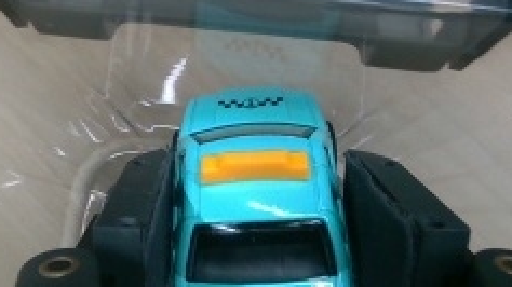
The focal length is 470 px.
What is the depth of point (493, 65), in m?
0.210
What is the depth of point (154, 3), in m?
0.099
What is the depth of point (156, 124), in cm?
21.0
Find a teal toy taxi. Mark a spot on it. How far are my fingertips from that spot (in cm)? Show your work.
Where the fingertips would meet: pixel (256, 182), depth ~ 11.2 cm
Teal toy taxi: pixel (262, 281), depth ~ 8.5 cm
Ahead = object depth - fingertip depth = 8.5 - 11.2 = -2.7 cm
Right of the fingertips ~ -0.1 cm
Down from the fingertips ~ 1.6 cm
Distance = sqrt(ahead**2 + right**2 + down**2) = sqrt((-2.7)**2 + (-0.1)**2 + 1.6**2) = 3.1 cm
